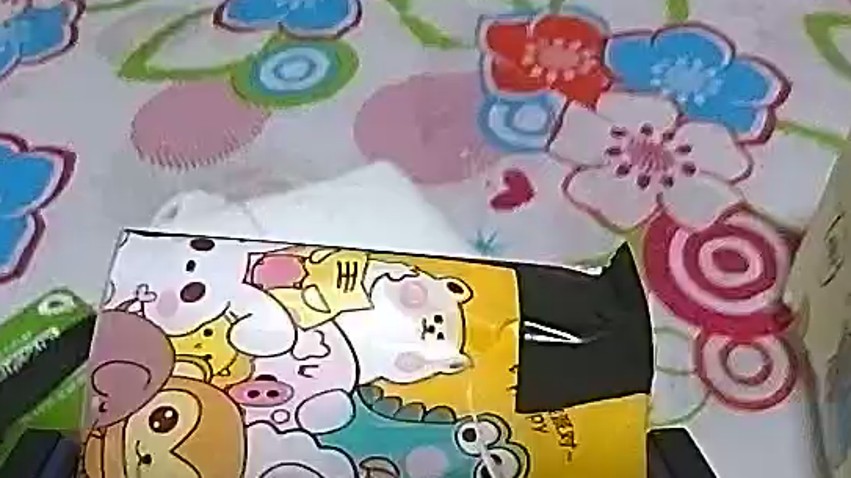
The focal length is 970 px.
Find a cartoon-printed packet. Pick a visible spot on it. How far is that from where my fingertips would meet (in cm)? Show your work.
Where the fingertips would meet: pixel (362, 465), depth ~ 12.9 cm
Cartoon-printed packet: pixel (331, 436), depth ~ 10.9 cm
Forward = object depth - fingertip depth = 10.9 - 12.9 = -2.0 cm
Right of the fingertips ~ -0.4 cm
Down from the fingertips ~ -0.9 cm
Distance = sqrt(forward**2 + right**2 + down**2) = sqrt((-2.0)**2 + (-0.4)**2 + (-0.9)**2) = 2.2 cm
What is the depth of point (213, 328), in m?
0.123
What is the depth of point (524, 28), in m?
0.379
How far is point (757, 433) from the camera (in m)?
0.225
